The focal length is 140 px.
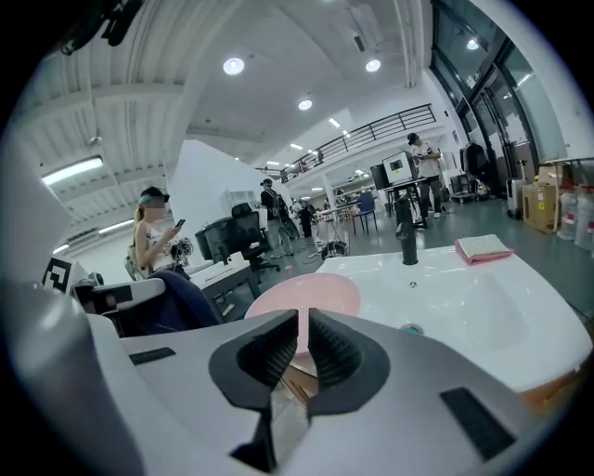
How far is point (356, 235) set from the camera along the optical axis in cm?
272.2

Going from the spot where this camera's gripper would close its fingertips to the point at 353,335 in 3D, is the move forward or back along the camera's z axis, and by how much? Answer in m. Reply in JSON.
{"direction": "back", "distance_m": 0.041}

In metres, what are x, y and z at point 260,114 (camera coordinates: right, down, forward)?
(-1.484, -4.569, 4.017)

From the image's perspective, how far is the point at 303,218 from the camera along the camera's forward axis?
432.8cm

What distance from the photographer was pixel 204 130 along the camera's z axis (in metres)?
3.640

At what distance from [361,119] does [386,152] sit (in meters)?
1.741

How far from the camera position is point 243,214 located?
222.5 cm

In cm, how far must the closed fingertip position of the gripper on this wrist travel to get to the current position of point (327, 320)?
3.3

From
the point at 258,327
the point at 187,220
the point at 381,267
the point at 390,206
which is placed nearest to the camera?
the point at 258,327

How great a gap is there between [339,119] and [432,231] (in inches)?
222.46

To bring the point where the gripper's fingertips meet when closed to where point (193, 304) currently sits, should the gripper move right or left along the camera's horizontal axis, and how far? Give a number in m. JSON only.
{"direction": "left", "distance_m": 0.154}

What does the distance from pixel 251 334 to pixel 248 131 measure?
670.2cm

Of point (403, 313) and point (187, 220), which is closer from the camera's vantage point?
point (403, 313)

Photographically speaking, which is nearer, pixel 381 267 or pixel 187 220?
pixel 381 267

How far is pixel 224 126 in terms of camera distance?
3964 mm

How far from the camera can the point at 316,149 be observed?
562.4cm

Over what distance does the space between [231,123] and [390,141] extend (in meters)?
5.801

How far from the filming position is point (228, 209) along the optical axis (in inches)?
128.86

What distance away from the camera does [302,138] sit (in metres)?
5.572

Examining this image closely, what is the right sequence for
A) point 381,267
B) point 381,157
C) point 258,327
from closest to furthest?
point 258,327 < point 381,267 < point 381,157

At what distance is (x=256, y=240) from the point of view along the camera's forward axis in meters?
2.191

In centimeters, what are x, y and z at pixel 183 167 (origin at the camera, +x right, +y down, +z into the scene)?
(-261.5, -160.8, 237.7)

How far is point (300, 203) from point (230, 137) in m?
4.011

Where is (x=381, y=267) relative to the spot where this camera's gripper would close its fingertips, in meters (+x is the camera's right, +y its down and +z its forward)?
(0.256, 0.030, 0.288)

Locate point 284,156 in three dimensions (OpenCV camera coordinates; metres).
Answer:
(-0.783, -3.942, 6.046)

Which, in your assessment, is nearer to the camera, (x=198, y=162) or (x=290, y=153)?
(x=198, y=162)

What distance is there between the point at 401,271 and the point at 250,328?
1.362ft
